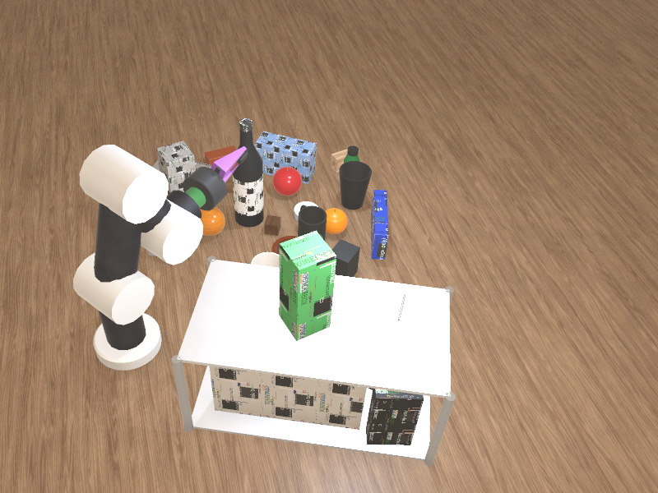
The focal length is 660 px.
depth of the spot at (37, 308)
Use cm. No need to be exact. Spell it out.
one hundred fifty centimetres
Please tell me the depth of the cube seen at (272, 225) as seen from the camera. Use cm. No need to be exact. Spell it out.
one hundred sixty-nine centimetres
Given the box seen at (287, 154) and the block seen at (346, 258), return the one closer to the camera.
the block
Distance, the box seen at (287, 154) to the block seen at (346, 258) (cm)? No need to be exact. Spell it out.
forty-two centimetres
